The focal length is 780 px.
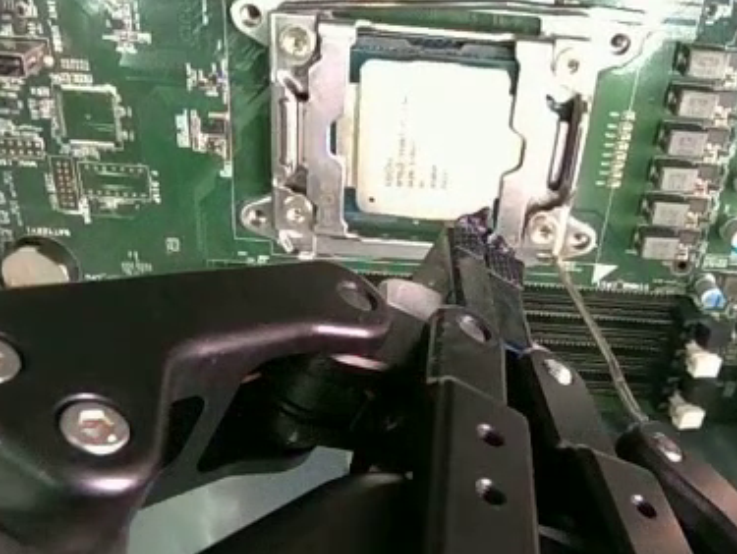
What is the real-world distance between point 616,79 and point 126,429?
0.170m

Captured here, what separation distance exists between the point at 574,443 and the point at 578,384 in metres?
0.021

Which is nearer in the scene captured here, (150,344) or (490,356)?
(150,344)

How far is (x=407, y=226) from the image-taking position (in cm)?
22.4

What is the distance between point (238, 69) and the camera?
209mm

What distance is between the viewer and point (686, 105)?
7.77 inches

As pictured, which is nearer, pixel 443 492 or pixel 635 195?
pixel 443 492

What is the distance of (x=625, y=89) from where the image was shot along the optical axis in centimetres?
20.4

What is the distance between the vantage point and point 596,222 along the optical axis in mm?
223

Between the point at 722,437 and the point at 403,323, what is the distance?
176 mm

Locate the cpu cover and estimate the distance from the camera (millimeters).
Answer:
(299, 126), 209 millimeters

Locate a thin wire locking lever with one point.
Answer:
(608,352)

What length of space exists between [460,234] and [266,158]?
0.083 meters

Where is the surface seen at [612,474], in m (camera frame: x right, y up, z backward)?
(0.031, -0.025, -0.095)

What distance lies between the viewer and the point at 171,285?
0.096m

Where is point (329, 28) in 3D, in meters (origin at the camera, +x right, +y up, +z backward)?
(-0.009, 0.061, -0.196)

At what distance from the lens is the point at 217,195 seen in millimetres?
227

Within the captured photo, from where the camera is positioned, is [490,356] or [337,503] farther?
[490,356]

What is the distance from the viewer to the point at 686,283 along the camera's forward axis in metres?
0.230
